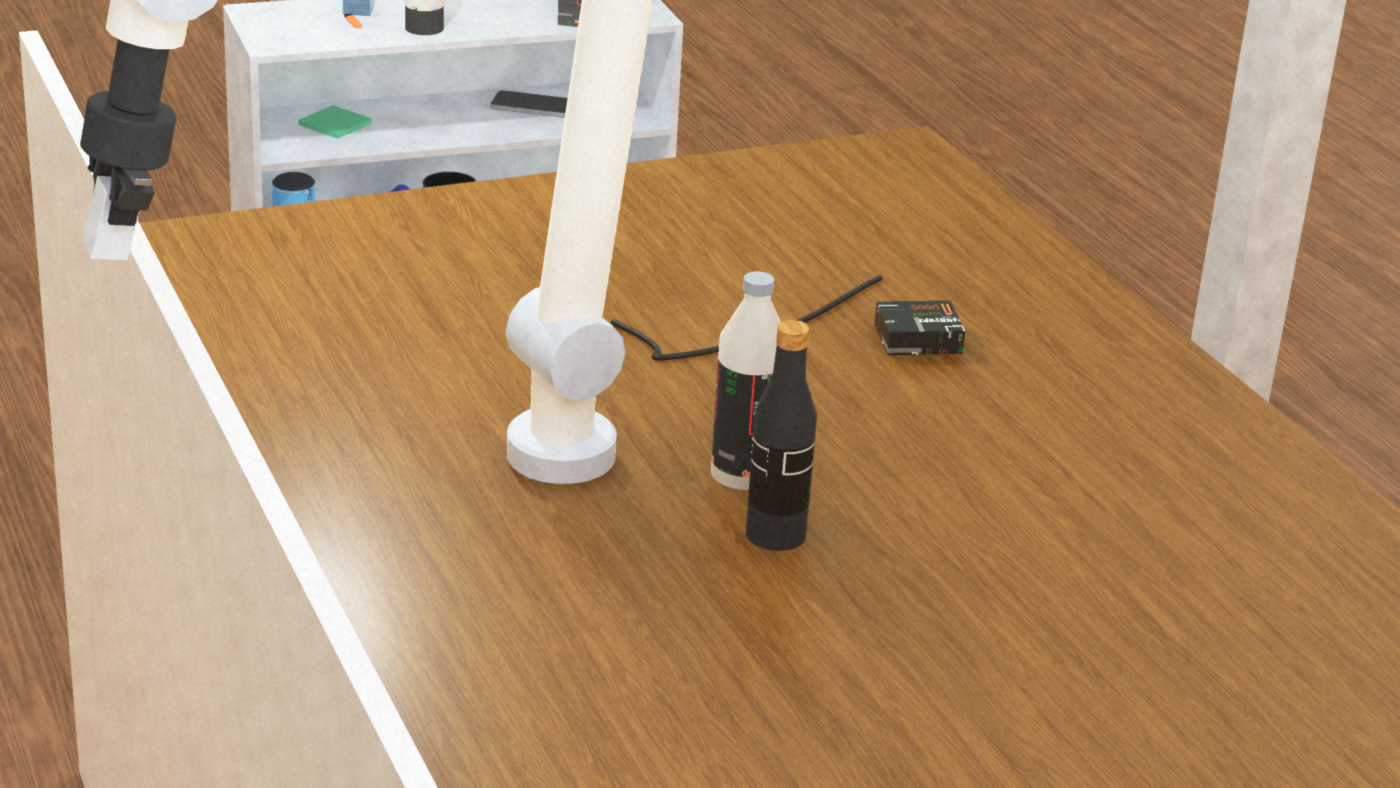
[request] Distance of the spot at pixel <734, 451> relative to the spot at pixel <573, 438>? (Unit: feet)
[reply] 0.5
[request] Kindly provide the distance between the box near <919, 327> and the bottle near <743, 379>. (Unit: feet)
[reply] 1.3
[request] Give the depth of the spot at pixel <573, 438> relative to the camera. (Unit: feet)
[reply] 8.2
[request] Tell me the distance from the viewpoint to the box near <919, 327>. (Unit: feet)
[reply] 9.1
